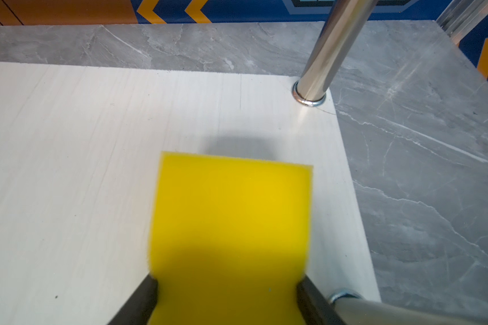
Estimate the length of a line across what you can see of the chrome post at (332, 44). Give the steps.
True size ≈ 2.2 cm
Edges: (318, 37), (347, 52)
Apparent size = √((347 − 318)² + (52 − 37)²) = 33 px
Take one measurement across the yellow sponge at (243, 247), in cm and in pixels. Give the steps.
True size ≈ 6.8 cm
Edges: (149, 244), (308, 250)
Apparent size = √((308 − 149)² + (250 − 244)²) = 159 px
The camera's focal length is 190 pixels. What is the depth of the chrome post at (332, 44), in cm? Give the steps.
Distance = focal length × true size / apparent size = 190 × 2.2 / 33 = 12.7 cm
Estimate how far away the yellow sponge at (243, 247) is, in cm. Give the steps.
Distance = focal length × true size / apparent size = 190 × 6.8 / 159 = 8.1 cm
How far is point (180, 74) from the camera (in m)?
0.183
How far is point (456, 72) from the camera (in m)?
0.289
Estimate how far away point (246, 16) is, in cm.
35.2
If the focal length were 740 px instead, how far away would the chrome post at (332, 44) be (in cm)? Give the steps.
Distance = focal length × true size / apparent size = 740 × 2.2 / 33 = 49.3 cm
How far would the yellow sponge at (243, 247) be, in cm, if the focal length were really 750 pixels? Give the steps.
Distance = focal length × true size / apparent size = 750 × 6.8 / 159 = 32.1 cm
